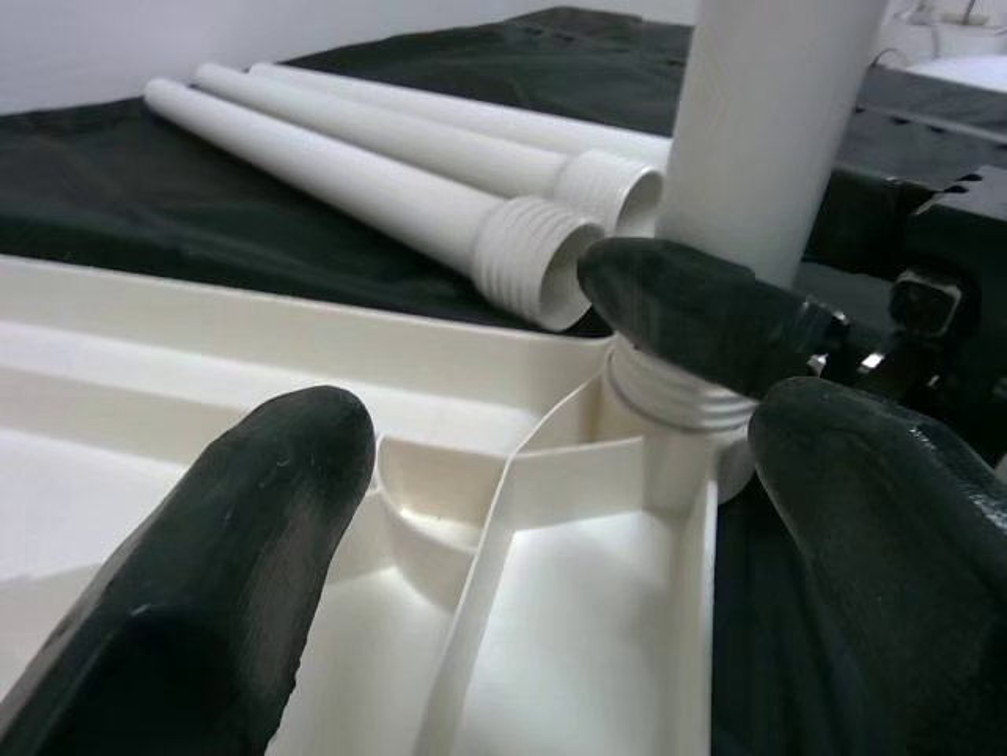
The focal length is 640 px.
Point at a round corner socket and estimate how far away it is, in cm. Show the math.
Position in the image: (532, 243)
Edge pixels: (515, 313), (562, 206)
Size in pixels = √((562 − 515)² + (313 − 206)²) = 117 px
Real size ≈ 4.5 cm
Distance from the camera = focal length × real size ÷ size in pixels = 640 × 4.5 ÷ 117 = 24.6 cm
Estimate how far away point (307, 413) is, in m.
0.082
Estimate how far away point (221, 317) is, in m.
0.236
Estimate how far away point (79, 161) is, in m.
0.382
